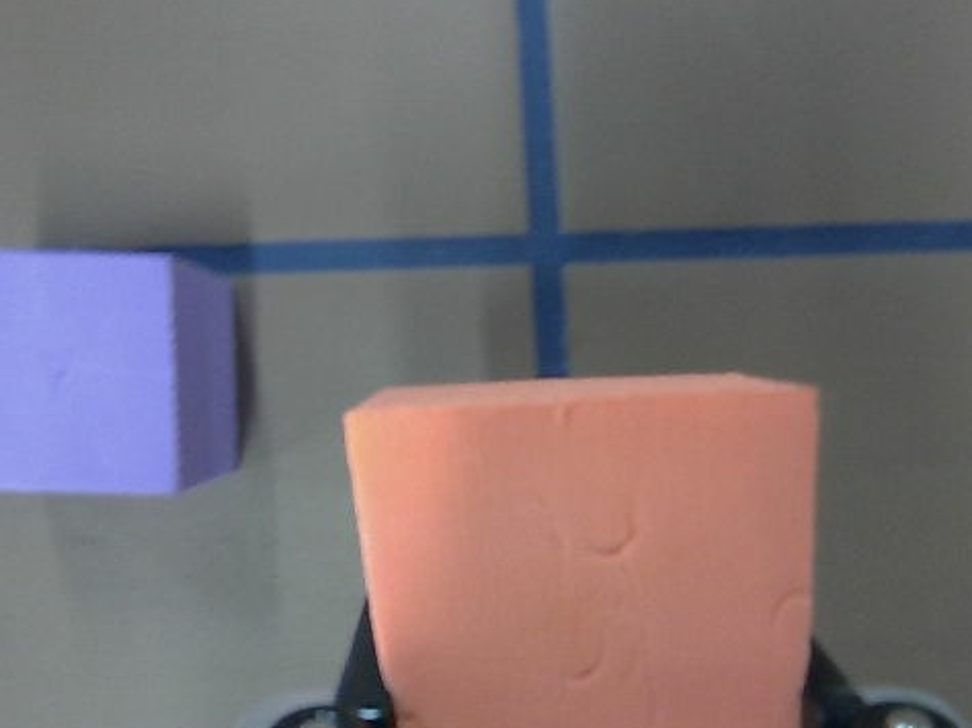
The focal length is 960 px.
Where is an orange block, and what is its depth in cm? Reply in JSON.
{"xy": [585, 548], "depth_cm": 12.4}
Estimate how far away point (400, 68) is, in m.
0.296
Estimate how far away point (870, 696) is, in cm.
11.8
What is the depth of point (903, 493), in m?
0.301
